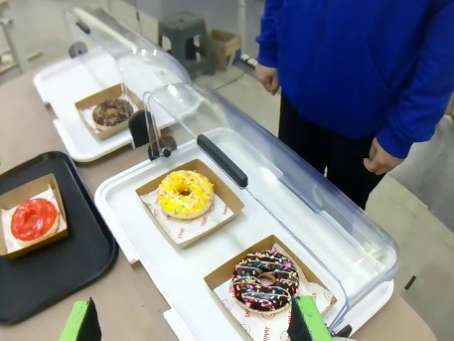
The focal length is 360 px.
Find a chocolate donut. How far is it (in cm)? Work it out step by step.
Pixel: (270, 264)
Endpoints: (234, 288), (297, 275)
Apparent span = √((297 - 234)² + (288 - 275)²) = 64 px
Physical span ≈ 9.0 cm
Distance = focal length × physical span / apparent span = 360 × 9.0 / 64 = 50.6 cm
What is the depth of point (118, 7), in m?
2.823
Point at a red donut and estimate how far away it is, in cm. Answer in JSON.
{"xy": [34, 219], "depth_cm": 57.6}
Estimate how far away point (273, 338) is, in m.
0.451
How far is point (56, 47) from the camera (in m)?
3.253
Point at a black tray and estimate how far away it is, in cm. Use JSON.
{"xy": [16, 288], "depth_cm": 51.8}
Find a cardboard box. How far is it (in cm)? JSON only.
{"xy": [19, 195], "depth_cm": 63.5}
